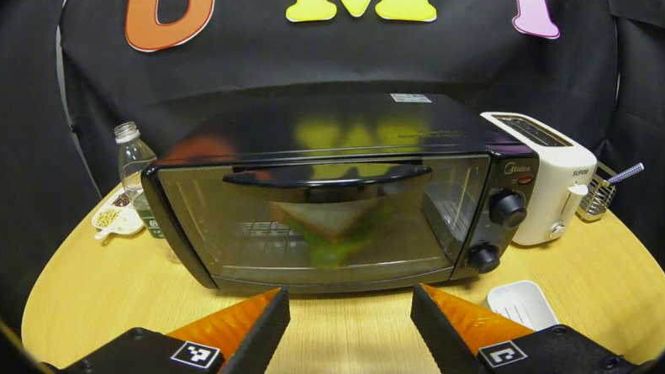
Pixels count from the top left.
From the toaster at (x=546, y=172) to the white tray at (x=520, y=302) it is 16.8 centimeters.
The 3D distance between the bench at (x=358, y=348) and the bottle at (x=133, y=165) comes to 33.1 centimeters.
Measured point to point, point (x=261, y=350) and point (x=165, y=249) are 29.2 centimeters apart.
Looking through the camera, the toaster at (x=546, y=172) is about 23.4 centimeters away.
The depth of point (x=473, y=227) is 20.9 centimeters.
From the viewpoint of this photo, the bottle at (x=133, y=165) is 24.8 centimeters away.
